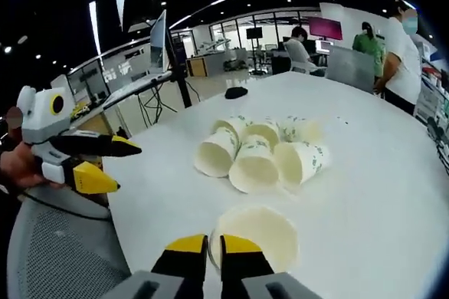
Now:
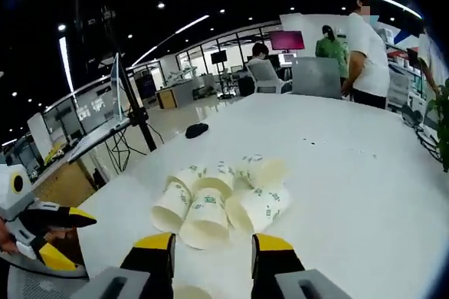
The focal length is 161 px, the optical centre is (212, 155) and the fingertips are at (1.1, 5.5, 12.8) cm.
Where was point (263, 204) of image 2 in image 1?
[310, 154]
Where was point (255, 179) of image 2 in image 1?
[299, 135]
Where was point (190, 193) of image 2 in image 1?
[238, 138]
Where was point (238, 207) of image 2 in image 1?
[289, 150]
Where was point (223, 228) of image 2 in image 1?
[274, 168]
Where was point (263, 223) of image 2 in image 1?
[309, 171]
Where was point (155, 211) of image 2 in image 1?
[203, 149]
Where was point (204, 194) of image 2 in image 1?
[254, 139]
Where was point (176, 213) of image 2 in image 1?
[227, 151]
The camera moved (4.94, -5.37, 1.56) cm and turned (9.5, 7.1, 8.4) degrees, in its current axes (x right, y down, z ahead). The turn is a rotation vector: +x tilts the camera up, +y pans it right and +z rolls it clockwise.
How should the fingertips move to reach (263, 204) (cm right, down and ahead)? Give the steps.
Match in image 1: (310, 154)
Lens distortion: too large to triangulate
Depth by eye ≈ 20.5 cm
Right of the camera ≈ 7.0 cm
Down from the camera ≈ 6.7 cm
From the fingertips = (right, down, depth) - fingertips = (7.0, 6.7, 20.5) - (1.1, 5.5, 12.8) = (5.9, 1.2, 7.7) cm
Between the fingers? no
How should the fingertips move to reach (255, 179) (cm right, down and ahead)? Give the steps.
Match in image 1: (299, 135)
Lens distortion: too large to triangulate
Depth by eye ≈ 27.8 cm
Right of the camera ≈ 7.7 cm
Down from the camera ≈ 4.3 cm
From the fingertips = (right, down, depth) - fingertips = (7.7, 4.3, 27.8) - (1.1, 5.5, 12.8) = (6.6, -1.2, 15.0) cm
Between the fingers? no
